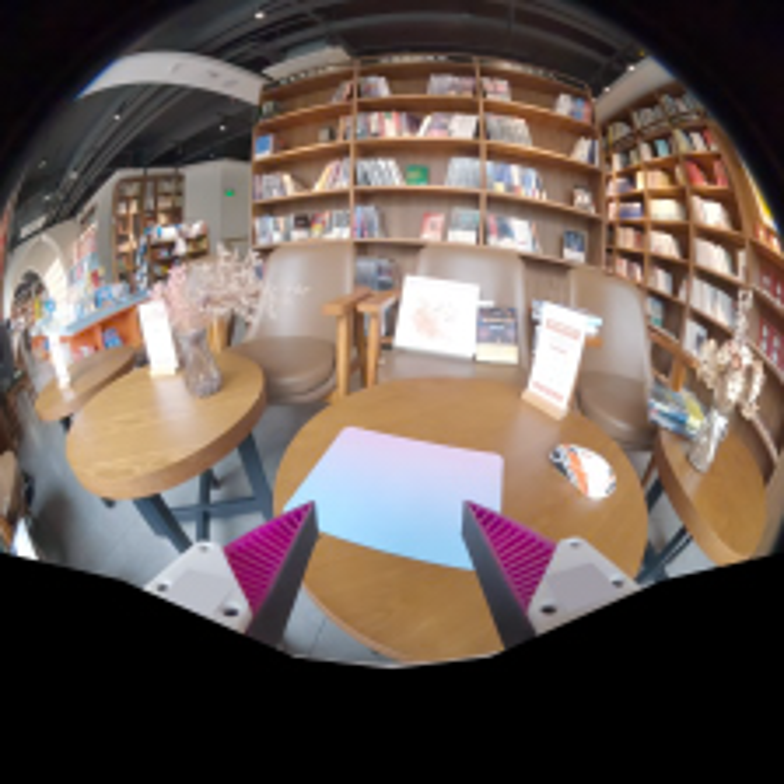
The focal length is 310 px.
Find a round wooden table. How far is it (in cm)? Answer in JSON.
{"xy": [491, 421], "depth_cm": 54.3}
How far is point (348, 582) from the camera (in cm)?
27.2
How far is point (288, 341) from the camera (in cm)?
117.6
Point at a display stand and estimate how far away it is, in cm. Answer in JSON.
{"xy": [442, 320], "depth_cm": 109.1}
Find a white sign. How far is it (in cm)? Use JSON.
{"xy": [561, 355], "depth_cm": 52.7}
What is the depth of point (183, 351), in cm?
53.7
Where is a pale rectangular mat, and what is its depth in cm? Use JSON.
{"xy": [393, 488], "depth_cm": 39.5}
